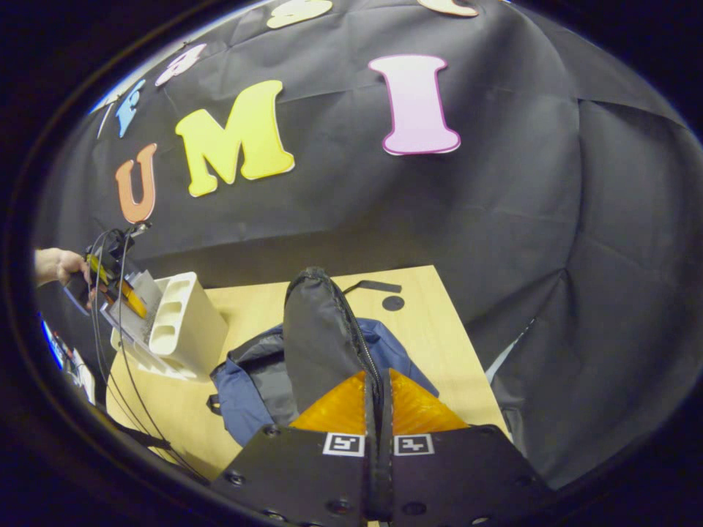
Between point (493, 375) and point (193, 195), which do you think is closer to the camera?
point (193, 195)

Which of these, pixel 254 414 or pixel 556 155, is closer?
pixel 254 414

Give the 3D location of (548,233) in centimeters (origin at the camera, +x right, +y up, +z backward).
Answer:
(58.0, 12.3, -54.2)

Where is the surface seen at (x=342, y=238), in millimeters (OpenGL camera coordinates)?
(-25, 80, -664)

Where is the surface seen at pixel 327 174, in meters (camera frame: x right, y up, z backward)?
(-0.062, 0.249, -0.559)

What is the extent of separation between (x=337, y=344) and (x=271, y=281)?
0.67 meters

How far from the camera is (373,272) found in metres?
0.74

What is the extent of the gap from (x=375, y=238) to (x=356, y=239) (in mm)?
50

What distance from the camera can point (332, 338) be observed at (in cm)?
16.8

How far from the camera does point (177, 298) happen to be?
487 millimetres

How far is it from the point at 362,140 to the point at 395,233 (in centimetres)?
29.1

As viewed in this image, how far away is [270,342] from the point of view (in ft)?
1.54

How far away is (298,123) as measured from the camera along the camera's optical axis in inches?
19.20

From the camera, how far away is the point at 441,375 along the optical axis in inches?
16.13

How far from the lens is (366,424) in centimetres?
7.6

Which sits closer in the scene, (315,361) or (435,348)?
(315,361)

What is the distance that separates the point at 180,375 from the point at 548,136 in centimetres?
119.4

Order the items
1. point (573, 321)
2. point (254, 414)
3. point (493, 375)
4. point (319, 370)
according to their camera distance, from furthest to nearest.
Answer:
point (493, 375), point (573, 321), point (254, 414), point (319, 370)

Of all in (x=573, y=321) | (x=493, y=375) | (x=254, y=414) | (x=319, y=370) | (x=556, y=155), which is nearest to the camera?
(x=319, y=370)

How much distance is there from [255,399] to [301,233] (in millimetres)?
487

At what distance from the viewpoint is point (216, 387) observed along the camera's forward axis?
41.3 cm

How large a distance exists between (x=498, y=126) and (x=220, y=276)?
0.98 m

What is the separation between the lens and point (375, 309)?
603 millimetres
